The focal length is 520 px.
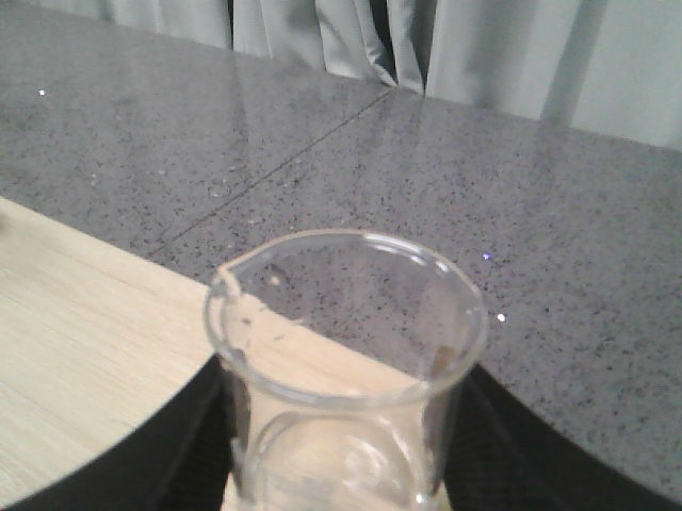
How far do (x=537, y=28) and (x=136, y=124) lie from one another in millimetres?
337

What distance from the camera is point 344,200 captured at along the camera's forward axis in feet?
1.086

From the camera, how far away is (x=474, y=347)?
0.091 metres

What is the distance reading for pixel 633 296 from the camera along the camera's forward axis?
0.874ft

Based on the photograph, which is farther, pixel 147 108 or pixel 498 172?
pixel 147 108

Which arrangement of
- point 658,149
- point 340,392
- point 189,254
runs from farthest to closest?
point 658,149, point 189,254, point 340,392

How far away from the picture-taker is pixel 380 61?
497 mm

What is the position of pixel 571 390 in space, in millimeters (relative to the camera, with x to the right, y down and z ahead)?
(93, 60, 217)

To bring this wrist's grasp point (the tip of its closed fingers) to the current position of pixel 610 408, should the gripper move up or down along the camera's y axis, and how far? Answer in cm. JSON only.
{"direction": "down", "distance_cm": 3.4}

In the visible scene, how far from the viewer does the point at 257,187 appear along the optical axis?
1.116 ft

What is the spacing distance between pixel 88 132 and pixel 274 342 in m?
0.351

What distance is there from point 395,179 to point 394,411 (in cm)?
28.9

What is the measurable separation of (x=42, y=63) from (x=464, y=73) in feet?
1.339

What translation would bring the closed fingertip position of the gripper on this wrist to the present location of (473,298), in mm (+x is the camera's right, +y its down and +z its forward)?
(57, -7, 119)

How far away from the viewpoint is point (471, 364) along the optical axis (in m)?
0.102

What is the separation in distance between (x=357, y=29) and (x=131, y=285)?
34.9 cm

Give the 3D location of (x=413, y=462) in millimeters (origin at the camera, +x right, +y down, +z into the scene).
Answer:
(12, 37, 90)

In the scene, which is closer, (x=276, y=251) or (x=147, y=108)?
(x=276, y=251)

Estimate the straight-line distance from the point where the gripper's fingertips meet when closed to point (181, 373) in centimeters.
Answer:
9.9

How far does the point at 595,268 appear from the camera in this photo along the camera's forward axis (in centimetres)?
28.4

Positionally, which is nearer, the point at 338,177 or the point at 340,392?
the point at 340,392

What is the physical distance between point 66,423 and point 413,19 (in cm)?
41.3

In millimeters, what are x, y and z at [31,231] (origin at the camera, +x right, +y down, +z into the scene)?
(-156, -6, 262)

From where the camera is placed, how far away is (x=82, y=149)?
1.224 ft

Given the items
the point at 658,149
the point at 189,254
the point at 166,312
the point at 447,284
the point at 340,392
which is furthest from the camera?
the point at 658,149

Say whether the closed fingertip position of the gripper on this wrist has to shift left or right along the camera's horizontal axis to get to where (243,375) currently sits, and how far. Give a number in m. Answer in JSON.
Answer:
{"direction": "left", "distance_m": 0.017}

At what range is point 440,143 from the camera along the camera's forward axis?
406mm
